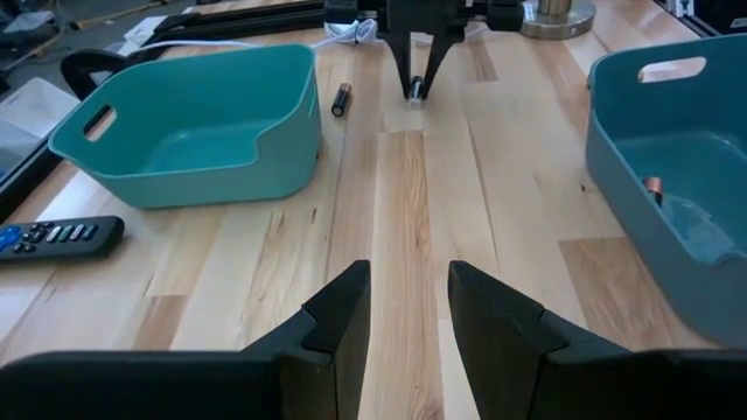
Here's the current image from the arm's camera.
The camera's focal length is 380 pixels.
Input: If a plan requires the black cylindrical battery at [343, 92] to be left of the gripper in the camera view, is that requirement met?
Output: yes
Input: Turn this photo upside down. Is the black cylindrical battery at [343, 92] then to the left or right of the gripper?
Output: right
